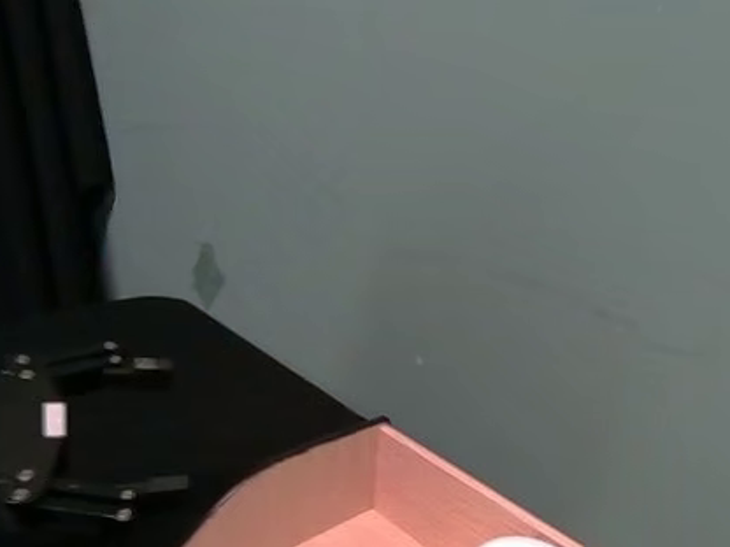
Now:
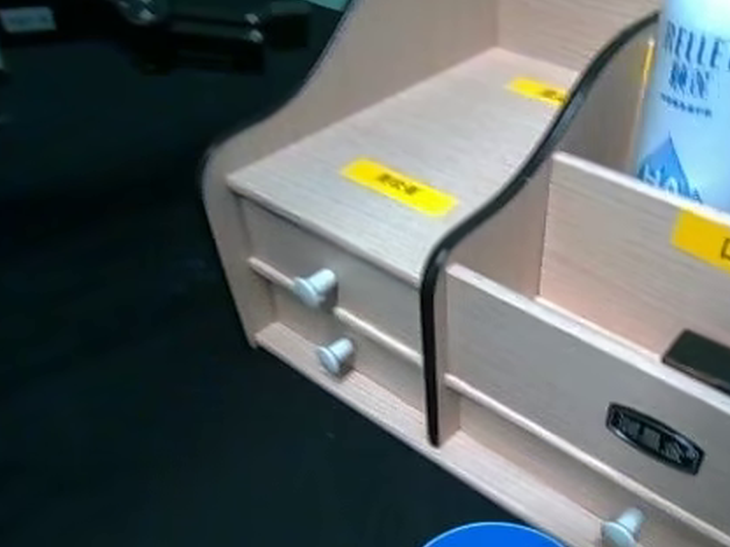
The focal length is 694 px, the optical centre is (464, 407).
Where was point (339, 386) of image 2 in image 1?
out of view
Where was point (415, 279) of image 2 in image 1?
out of view
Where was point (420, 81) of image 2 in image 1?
out of view
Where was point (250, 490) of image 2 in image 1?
out of view
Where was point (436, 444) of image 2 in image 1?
out of view
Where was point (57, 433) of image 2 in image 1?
out of view
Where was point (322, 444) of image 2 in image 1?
out of view
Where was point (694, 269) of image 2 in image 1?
out of view
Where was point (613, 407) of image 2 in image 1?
out of view
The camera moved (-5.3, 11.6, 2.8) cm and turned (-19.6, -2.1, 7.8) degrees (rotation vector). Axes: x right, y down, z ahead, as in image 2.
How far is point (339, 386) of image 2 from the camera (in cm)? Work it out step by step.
Match in image 1: out of view, so can't triangulate
Depth by eye ≈ 29.7 cm
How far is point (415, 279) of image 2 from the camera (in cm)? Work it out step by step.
Match in image 1: out of view, so can't triangulate
Depth by eye ≈ 22.4 cm
